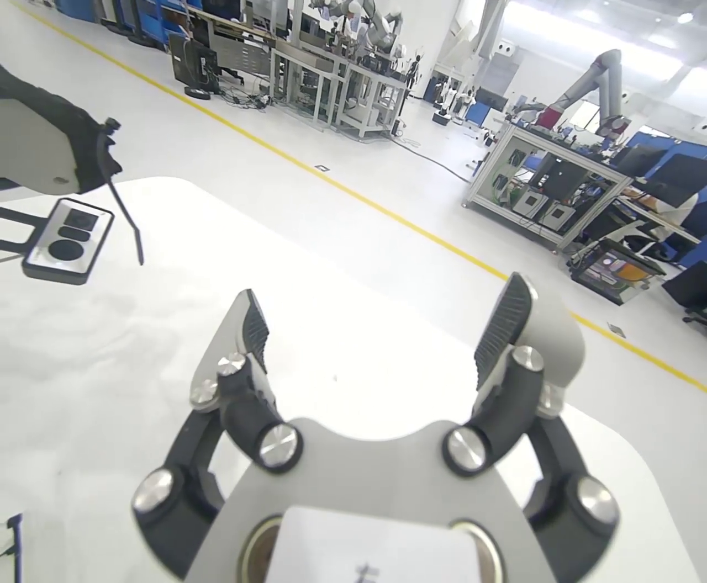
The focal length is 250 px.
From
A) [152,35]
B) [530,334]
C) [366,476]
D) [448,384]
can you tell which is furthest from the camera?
[152,35]

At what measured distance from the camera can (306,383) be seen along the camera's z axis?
30.3cm

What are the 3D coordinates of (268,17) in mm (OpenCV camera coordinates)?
(-1374, -3301, 3185)

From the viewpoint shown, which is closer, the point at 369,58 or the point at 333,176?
the point at 333,176

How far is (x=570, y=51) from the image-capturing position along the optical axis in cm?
441.2

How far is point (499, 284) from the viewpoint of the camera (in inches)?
78.43

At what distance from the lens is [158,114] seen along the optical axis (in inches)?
86.87

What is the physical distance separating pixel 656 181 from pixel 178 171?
412.0cm

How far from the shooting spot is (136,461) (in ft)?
0.69

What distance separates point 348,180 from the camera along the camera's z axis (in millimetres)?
2528

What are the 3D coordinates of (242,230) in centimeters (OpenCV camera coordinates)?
(-25.6, -8.1, 47.4)

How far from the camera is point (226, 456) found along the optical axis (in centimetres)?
23.2

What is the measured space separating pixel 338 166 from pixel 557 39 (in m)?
5.10

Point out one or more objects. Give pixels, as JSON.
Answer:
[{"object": "dangling zip tie", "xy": [125, 215]}]

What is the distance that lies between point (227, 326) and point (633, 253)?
10.865 ft

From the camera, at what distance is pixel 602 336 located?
6.338 feet

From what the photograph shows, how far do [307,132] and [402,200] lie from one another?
1.68 metres

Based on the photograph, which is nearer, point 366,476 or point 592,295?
point 366,476
